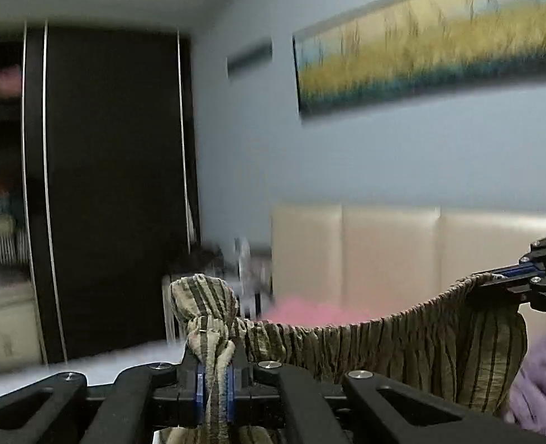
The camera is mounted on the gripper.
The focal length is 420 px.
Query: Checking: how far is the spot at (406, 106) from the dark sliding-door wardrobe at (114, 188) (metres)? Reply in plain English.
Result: Between the spot at (406, 106) and the dark sliding-door wardrobe at (114, 188), the distance is 1.72 m.
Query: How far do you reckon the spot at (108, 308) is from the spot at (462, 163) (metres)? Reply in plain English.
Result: The Euclidean distance from the spot at (108, 308) to the spot at (462, 163) measures 2.04 m.
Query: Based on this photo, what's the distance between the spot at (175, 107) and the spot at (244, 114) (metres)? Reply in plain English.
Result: Between the spot at (175, 107) and the spot at (244, 114), the distance is 0.63 m.
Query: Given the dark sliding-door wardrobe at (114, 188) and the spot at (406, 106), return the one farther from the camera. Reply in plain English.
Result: Between the dark sliding-door wardrobe at (114, 188) and the spot at (406, 106), the object deeper in the scene is the dark sliding-door wardrobe at (114, 188).
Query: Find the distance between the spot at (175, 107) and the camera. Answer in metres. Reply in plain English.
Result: Measured from the camera, the spot at (175, 107) is 2.62 m away.
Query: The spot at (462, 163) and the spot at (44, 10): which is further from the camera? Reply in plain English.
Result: In this photo, of the spot at (462, 163) and the spot at (44, 10), the more distant one is the spot at (44, 10).
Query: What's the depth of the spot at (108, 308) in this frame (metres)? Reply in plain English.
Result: In this image, the depth of the spot at (108, 308) is roughly 2.32 m.
